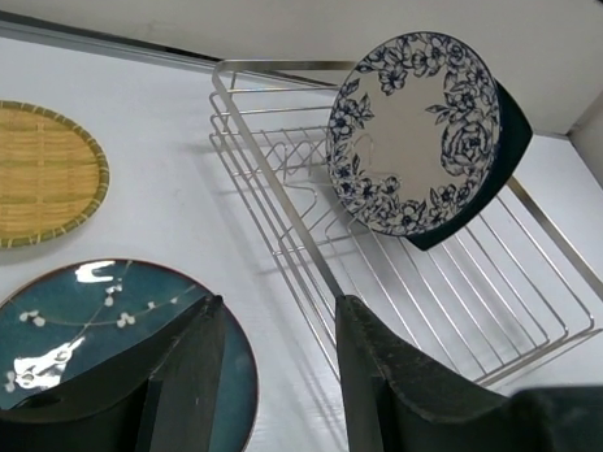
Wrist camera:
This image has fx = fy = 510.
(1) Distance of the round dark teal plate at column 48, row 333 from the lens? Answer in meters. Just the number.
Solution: 0.394
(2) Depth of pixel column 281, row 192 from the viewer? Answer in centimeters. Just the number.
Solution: 51.2
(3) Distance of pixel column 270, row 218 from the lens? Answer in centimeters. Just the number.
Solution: 57.2
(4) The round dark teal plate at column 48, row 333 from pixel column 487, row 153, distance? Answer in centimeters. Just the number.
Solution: 42.2
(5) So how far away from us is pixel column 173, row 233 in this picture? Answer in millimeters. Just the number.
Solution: 513
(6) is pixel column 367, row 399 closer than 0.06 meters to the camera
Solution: No
